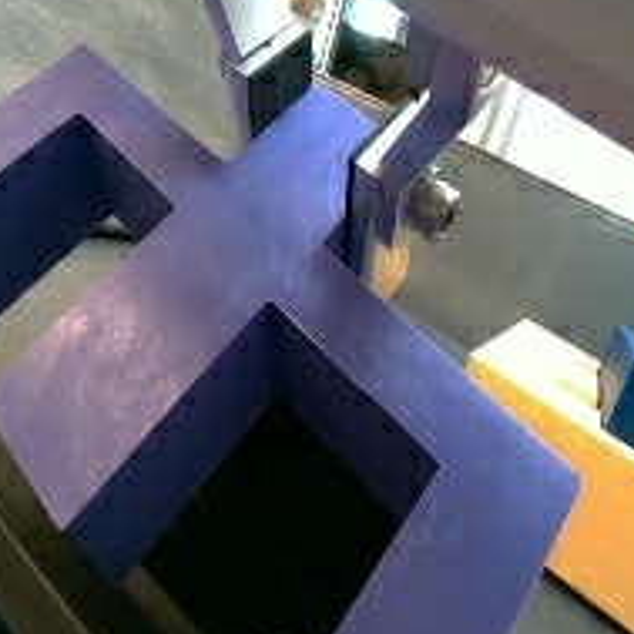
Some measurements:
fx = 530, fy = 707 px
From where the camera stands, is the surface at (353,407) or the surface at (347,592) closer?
the surface at (353,407)
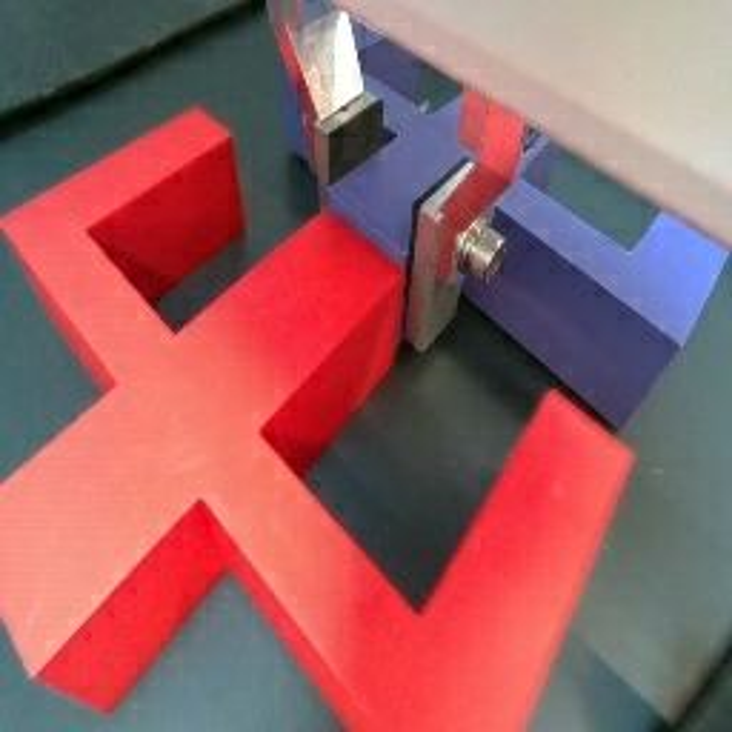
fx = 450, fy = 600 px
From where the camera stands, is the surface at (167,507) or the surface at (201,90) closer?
the surface at (167,507)
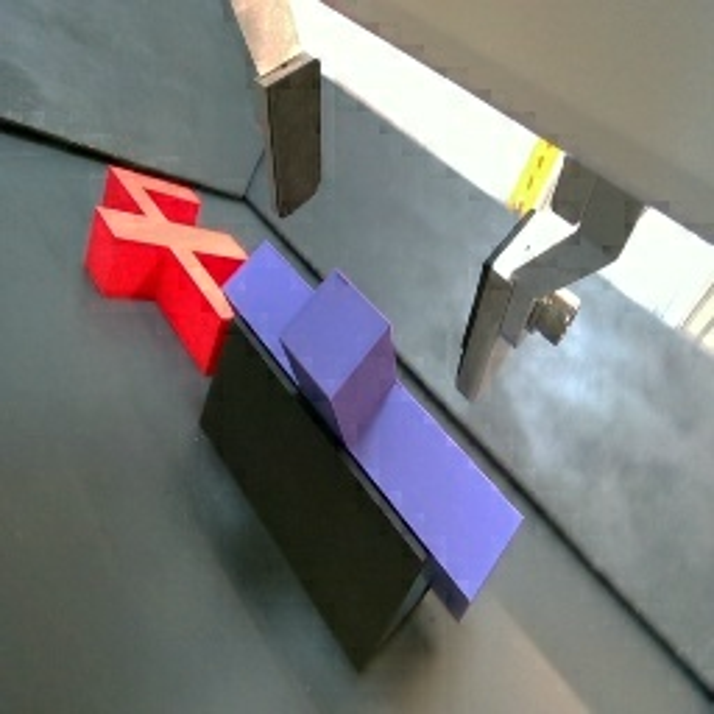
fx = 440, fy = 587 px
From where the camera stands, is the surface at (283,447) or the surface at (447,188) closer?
the surface at (283,447)
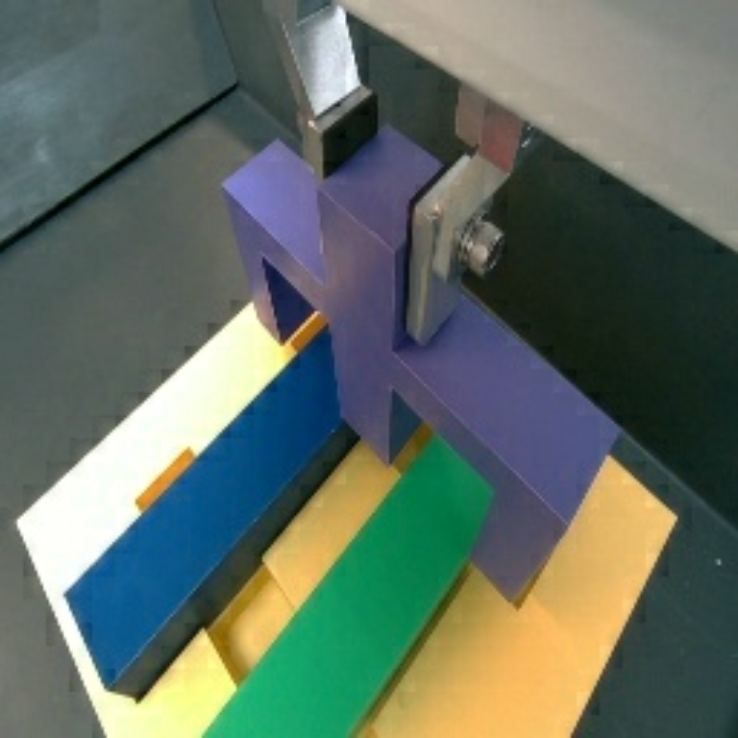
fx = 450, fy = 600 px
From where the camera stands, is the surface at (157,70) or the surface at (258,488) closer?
the surface at (258,488)
